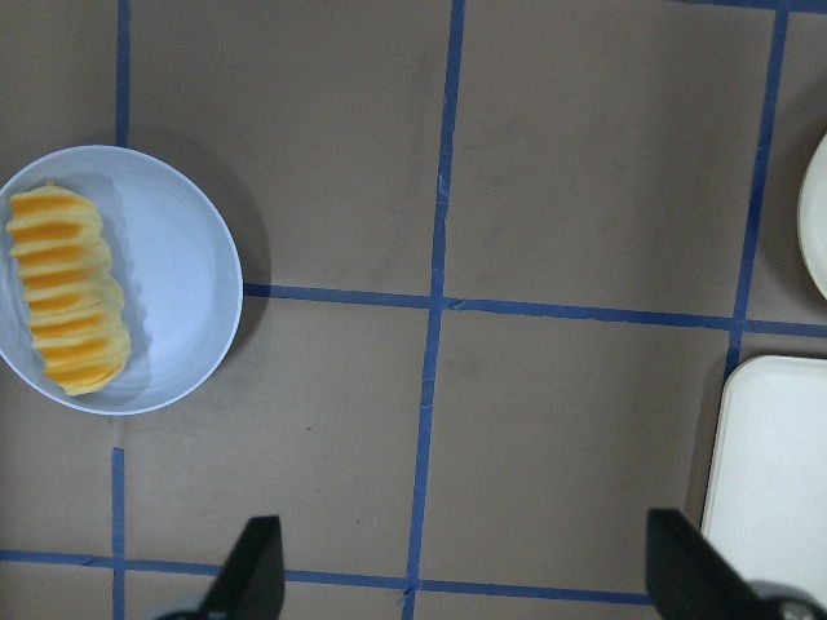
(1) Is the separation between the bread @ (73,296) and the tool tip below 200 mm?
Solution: No.
